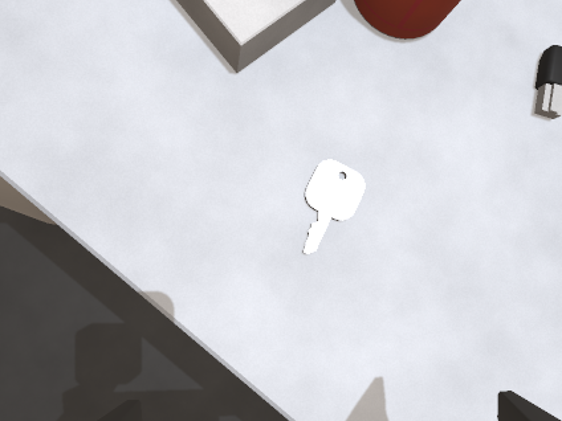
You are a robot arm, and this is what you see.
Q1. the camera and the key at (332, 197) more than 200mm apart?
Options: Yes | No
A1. Yes

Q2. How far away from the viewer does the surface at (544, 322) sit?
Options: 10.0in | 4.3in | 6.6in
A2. 10.0in

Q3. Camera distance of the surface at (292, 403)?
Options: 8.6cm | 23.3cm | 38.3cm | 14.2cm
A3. 23.3cm

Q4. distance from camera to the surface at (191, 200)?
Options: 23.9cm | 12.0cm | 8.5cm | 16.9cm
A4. 23.9cm

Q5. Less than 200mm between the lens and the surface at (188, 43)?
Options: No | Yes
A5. No

